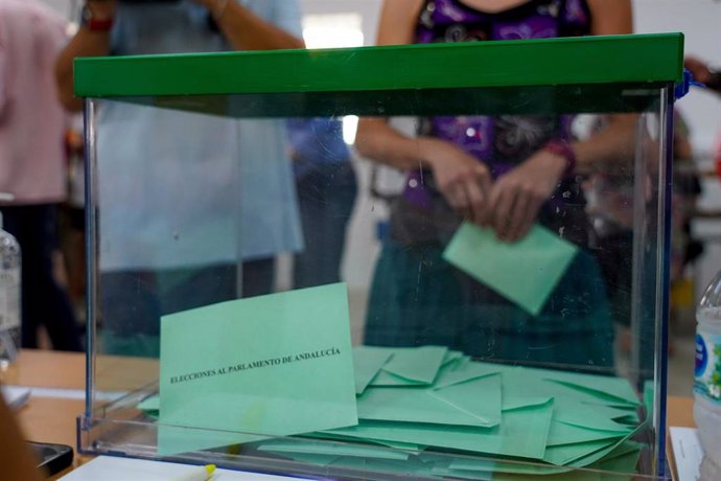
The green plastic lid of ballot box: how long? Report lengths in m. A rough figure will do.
0.51
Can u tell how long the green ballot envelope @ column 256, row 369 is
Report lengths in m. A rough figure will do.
0.17
